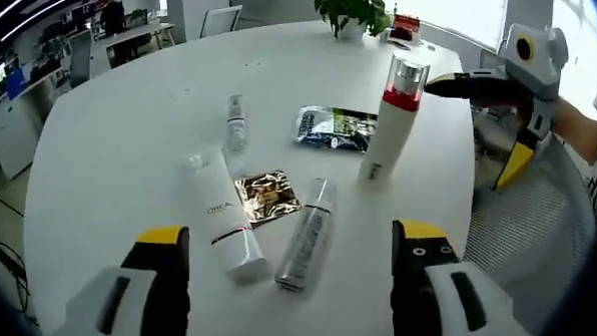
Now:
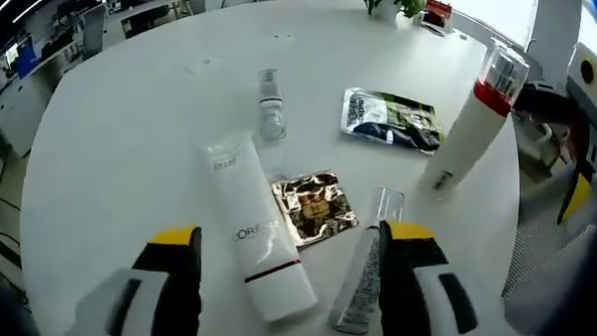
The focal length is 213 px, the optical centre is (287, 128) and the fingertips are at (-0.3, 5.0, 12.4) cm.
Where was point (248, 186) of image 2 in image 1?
[217, 184]
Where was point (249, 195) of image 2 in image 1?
[218, 190]
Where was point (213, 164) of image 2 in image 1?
[191, 168]
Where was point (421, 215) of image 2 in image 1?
[358, 200]
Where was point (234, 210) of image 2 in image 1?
[206, 198]
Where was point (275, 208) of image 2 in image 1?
[237, 197]
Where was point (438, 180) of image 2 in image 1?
[369, 171]
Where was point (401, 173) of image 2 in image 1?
[341, 169]
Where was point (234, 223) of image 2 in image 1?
[205, 206]
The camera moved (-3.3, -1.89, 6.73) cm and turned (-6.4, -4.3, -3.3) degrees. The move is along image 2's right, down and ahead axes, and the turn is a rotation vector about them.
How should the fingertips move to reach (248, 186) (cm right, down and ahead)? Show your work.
In image 1: (217, 184)
Lens distortion: too large to triangulate
Estimated depth ≈ 16.7 cm
Right of the camera ≈ -3.1 cm
Down from the camera ≈ 4.7 cm
Offset = (right, down, depth) - fingertips = (-3.1, 4.7, 16.7) - (-0.3, 5.0, 12.4) = (-2.8, -0.3, 4.3) cm
Would closing now pinch that exact spot? no
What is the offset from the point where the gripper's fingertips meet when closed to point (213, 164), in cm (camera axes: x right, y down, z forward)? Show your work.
In image 1: (191, 168)
Lens distortion: too large to triangulate
Estimated depth ≈ 19.8 cm
Right of the camera ≈ -7.2 cm
Down from the camera ≈ 3.6 cm
Offset = (right, down, depth) - fingertips = (-7.2, 3.6, 19.8) - (-0.3, 5.0, 12.4) = (-6.9, -1.4, 7.4) cm
Would closing now pinch that exact spot? no
